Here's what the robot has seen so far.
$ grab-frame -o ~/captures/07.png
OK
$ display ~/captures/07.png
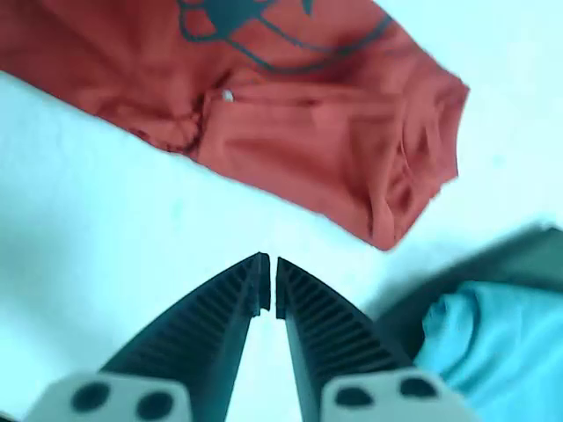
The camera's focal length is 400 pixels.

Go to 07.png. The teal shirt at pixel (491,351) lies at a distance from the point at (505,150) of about five inches.
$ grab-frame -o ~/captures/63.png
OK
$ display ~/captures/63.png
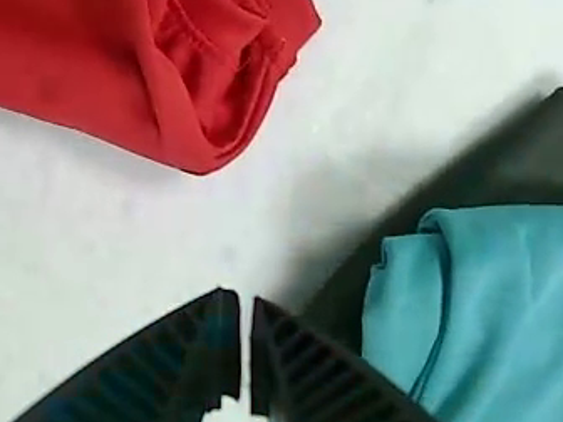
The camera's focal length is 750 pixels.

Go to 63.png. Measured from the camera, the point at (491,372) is nine inches away.
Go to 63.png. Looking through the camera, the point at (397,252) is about nine inches away.
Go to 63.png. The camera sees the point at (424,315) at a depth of nine inches.
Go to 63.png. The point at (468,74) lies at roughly eleven inches from the camera.
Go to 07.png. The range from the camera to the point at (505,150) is ten inches.
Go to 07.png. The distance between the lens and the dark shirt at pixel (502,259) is ten inches.
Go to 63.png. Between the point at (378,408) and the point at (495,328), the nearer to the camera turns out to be the point at (378,408).
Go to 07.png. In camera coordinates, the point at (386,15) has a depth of nine inches.
